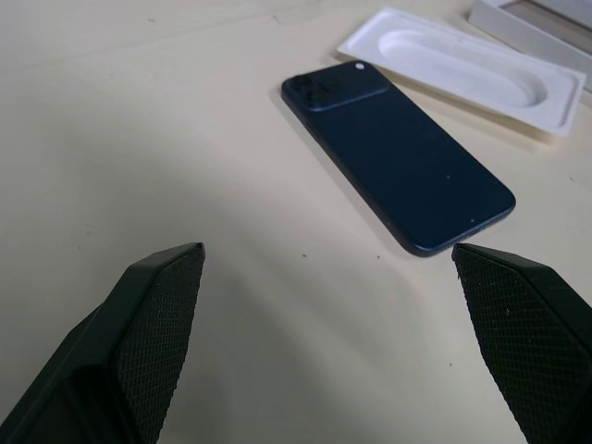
| depth reading for the spot at (537, 97) | 26.3 centimeters. |
| the spot at (573, 365) camera depth | 6.1 centimeters. |
| front-most of the spot at (152, 295), the spot at (304, 70) | The spot at (152, 295). |
| the spot at (553, 370) camera range | 6.4 centimeters. |
